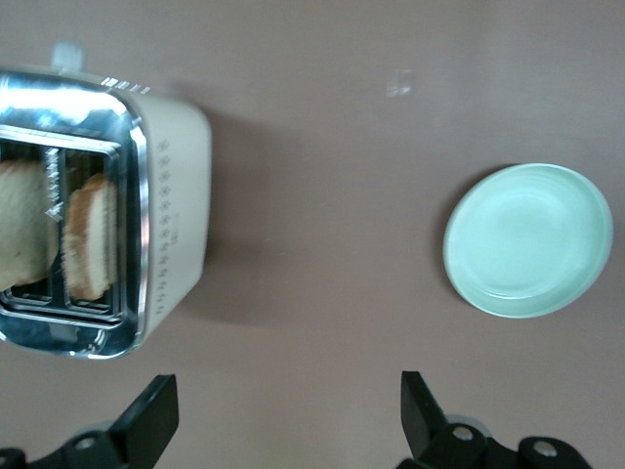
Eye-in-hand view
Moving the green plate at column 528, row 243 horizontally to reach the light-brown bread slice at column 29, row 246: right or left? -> Left
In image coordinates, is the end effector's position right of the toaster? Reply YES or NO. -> YES
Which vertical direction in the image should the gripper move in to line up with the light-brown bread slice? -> Up
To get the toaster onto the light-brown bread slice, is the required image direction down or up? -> Down
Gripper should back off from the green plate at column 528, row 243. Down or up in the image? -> Down
